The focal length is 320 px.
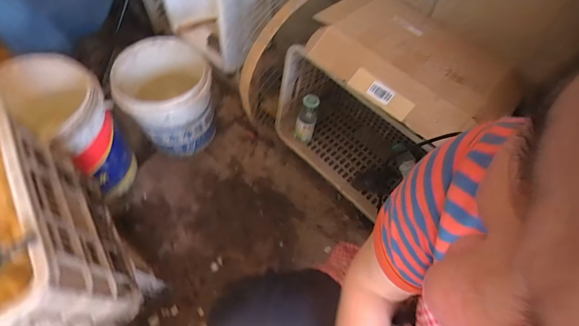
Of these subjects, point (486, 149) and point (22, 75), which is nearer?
point (486, 149)

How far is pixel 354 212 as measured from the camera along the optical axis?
41.64 inches

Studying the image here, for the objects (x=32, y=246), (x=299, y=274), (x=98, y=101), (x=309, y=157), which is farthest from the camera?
(x=309, y=157)

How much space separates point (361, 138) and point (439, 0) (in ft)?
1.595

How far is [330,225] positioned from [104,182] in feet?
2.259

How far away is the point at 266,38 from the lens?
775 millimetres

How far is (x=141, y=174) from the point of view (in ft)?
3.629

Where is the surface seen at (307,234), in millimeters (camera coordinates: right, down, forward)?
(58, 228, 1018)

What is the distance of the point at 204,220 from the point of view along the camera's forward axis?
1038mm

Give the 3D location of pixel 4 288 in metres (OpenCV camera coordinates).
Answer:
(-0.350, 0.154, 0.393)

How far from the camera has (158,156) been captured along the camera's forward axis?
3.684 ft

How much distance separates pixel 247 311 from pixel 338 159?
0.674m

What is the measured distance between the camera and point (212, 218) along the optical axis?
100.9cm

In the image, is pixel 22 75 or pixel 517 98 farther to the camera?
pixel 22 75

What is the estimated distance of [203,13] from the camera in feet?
4.374

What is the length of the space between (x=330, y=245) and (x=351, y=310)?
23.12 inches

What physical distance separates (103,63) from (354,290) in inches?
52.80

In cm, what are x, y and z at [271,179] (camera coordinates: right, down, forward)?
(-6.3, 5.7, 109.8)

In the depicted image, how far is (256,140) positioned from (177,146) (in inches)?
11.00

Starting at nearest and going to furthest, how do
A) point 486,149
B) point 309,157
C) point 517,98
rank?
point 486,149
point 517,98
point 309,157

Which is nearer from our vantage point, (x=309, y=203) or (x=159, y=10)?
(x=309, y=203)

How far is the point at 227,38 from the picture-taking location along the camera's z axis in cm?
109.0

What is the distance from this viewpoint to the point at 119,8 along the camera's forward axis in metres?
1.178
